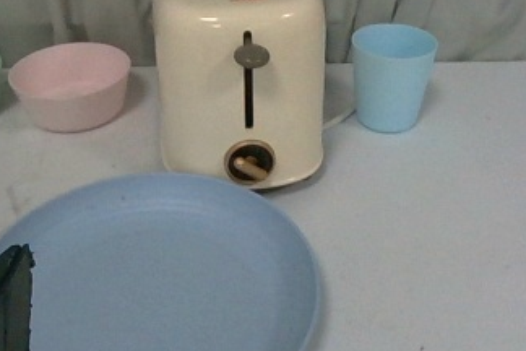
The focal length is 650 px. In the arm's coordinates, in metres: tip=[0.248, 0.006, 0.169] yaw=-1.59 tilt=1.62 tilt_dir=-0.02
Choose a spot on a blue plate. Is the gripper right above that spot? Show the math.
Blue plate: pixel (161, 304)
Spot straight below the gripper: below the picture
Error right in the picture ≈ -0.052 m
Error up in the picture ≈ 0.236 m
Picture right, in the arm's axes = (cos(yaw), sin(yaw)) = (cos(-1.59), sin(-1.59)) = (-0.019, -1.000)
Picture up, in the arm's axes = (-sin(yaw), cos(yaw)) = (1.000, -0.019)
Move = error right × picture right + error up × picture up = -0.052 × (-0.019, -1.000) + 0.236 × (1.000, -0.019) = (0.237, 0.048) m
Target = tip + move = (0.248, 0.006) + (0.237, 0.048) = (0.485, 0.054) m
Length of the move = √(0.237² + 0.048²) = 0.242 m
Lined up (within 0.02 m)? 0.242 ≥ 0.02, so no
